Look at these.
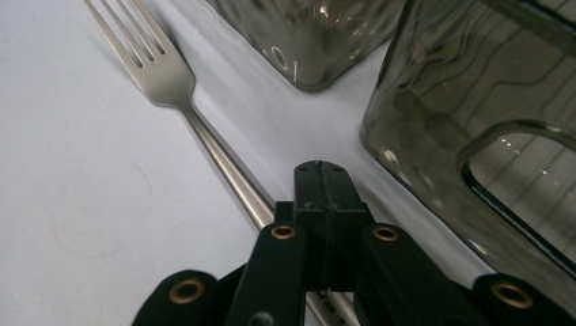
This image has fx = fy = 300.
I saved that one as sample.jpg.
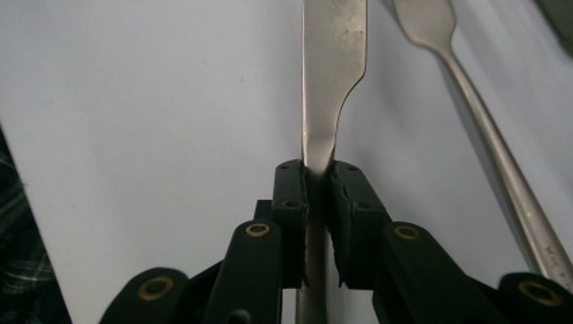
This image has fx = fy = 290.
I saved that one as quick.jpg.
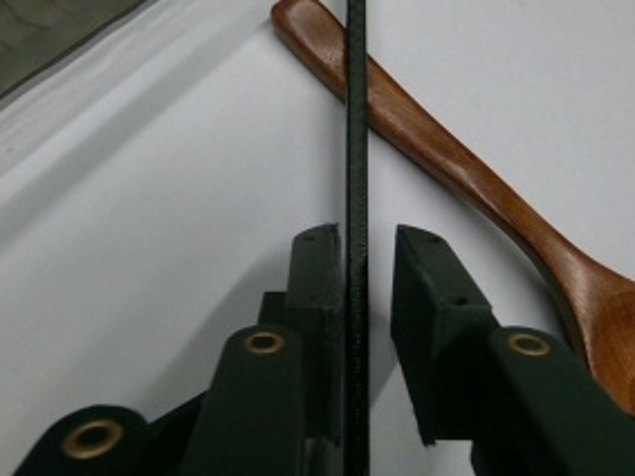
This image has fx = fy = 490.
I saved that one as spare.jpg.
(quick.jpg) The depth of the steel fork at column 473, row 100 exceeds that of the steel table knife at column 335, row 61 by 3.9 cm.
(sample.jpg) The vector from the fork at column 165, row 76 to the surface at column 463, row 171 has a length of 12.3 cm.
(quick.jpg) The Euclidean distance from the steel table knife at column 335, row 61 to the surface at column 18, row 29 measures 18.6 cm.
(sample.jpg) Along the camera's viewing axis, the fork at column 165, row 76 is 13.2 cm out.
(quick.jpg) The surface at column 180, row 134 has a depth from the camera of 14.6 cm.
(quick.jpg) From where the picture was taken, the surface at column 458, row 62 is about 13.2 cm away.
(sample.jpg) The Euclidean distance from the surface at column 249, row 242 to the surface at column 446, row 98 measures 7.7 cm.
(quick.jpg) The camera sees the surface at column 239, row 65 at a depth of 14.5 cm.
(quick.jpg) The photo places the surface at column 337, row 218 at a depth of 8.6 cm.
